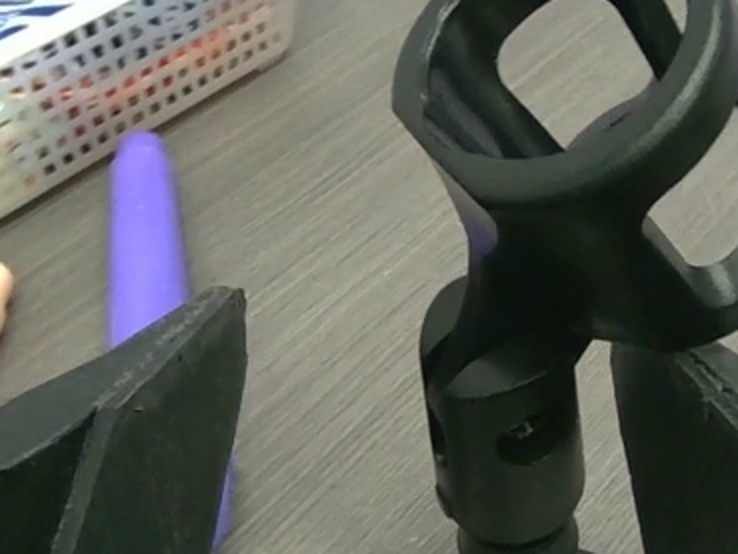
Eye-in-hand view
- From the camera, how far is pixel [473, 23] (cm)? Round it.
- 10 centimetres
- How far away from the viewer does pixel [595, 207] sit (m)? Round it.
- 0.08 metres
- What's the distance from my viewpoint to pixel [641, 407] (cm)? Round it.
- 13 centimetres
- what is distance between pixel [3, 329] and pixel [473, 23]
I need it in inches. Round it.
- 14 inches
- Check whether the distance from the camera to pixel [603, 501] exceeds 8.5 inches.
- yes
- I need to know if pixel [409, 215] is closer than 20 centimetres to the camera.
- no
